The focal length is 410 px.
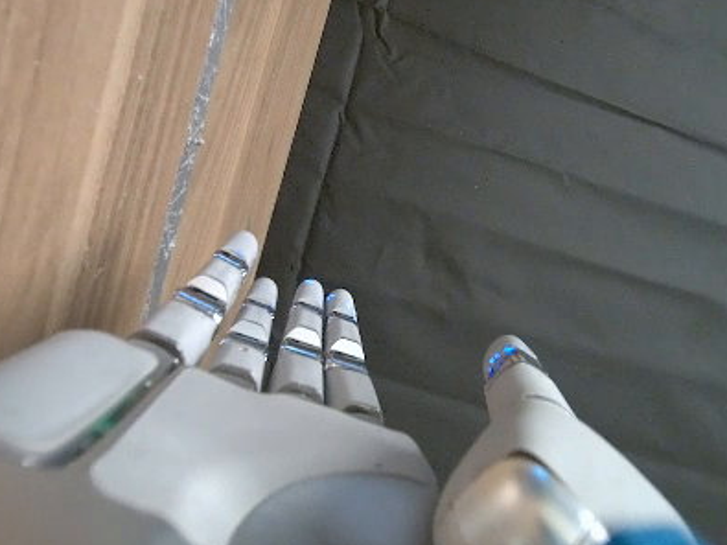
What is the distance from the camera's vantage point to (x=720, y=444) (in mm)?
522

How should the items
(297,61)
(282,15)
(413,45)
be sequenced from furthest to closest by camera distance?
1. (413,45)
2. (297,61)
3. (282,15)

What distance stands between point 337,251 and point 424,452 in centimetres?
26.1

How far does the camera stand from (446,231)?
1.675 ft

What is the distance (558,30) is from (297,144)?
13.20 inches

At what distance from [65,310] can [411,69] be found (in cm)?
44.5

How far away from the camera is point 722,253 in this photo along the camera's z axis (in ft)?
1.69

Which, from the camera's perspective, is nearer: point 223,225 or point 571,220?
point 223,225

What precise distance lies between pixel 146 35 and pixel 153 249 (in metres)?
0.10

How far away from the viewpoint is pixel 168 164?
0.23m

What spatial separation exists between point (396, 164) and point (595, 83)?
254 millimetres

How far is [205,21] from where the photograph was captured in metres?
0.23

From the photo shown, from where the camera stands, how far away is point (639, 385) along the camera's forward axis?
51.8cm

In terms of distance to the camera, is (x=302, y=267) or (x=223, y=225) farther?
(x=302, y=267)

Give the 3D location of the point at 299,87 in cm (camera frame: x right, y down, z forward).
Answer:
(-7.0, -18.6, 46.2)

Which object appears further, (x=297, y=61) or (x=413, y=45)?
(x=413, y=45)

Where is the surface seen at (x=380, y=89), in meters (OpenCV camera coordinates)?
(0.020, -0.201, 0.505)

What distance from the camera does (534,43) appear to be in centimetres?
50.6

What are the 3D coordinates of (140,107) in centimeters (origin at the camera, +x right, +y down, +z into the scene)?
(-10.2, -6.9, 19.3)

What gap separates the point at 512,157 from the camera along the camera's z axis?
50.9cm

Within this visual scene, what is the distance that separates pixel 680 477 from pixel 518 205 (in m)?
0.39

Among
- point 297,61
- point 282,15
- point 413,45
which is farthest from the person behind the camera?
point 413,45

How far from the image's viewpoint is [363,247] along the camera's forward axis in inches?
20.09
